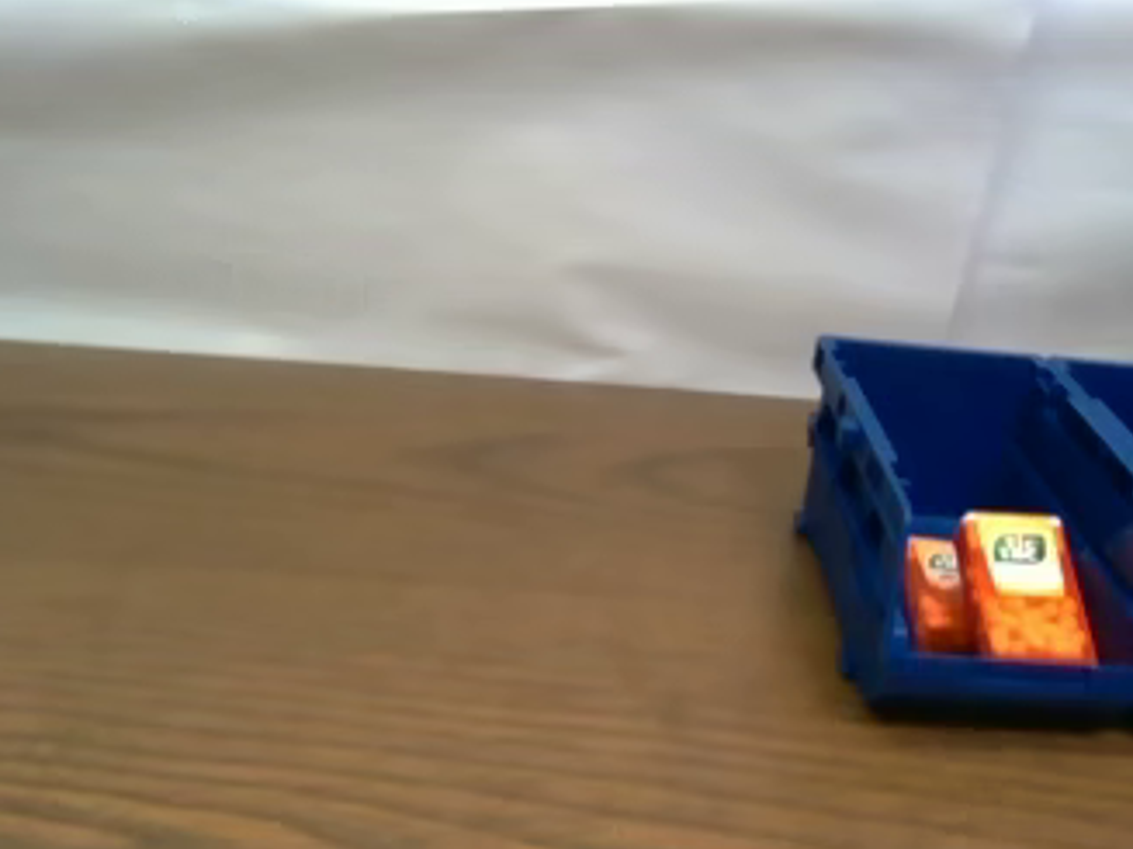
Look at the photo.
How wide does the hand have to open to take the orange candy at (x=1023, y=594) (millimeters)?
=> 37
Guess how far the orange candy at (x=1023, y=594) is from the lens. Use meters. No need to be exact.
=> 0.39
